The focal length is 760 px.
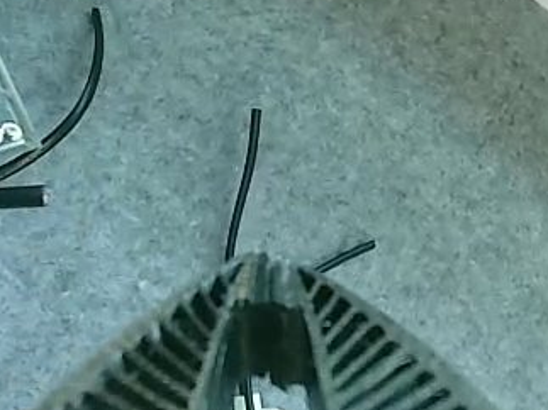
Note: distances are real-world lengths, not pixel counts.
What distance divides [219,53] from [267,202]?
7.7 centimetres

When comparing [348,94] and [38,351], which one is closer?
[38,351]

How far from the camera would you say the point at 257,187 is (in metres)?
0.365

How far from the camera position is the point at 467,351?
1.243 feet

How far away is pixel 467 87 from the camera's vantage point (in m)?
0.414

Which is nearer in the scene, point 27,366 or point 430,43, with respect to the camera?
point 27,366

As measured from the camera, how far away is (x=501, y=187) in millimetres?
406

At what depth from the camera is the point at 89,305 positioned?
33.3cm

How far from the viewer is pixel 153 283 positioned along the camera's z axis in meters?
0.343

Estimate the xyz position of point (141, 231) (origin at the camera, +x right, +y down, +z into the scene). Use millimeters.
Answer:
(-58, 11, 345)

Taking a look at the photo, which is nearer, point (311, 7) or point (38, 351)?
point (38, 351)

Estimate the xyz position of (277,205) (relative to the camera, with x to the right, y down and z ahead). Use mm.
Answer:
(2, 0, 366)

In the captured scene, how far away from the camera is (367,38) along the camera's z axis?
15.72 inches

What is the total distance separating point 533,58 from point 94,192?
26.1 cm

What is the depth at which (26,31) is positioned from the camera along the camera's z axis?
34.6cm

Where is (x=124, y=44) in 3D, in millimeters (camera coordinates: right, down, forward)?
(-70, -75, 359)

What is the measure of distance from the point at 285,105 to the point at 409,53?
0.265ft

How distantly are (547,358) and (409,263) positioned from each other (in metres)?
0.089

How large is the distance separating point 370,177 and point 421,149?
0.112ft

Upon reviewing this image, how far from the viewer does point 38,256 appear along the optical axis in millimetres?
330

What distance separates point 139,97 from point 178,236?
0.067 m
